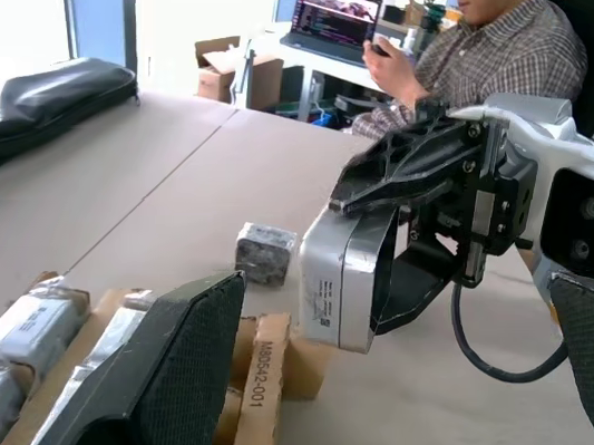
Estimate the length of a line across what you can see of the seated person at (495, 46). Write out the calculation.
Actual span ≈ 41.5 cm
Edge pixels: (369, 70), (574, 31)
Apparent span = √((574 - 369)² + (70 - 31)²) = 209 px
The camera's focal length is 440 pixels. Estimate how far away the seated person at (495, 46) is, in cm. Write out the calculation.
Distance = focal length × actual span / apparent span = 440 × 41.5 / 209 = 87.4 cm
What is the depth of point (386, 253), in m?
0.13
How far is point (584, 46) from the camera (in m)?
0.88
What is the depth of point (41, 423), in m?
0.17
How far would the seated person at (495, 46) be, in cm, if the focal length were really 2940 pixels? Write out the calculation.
Distance = focal length × actual span / apparent span = 2940 × 41.5 / 209 = 583.8 cm
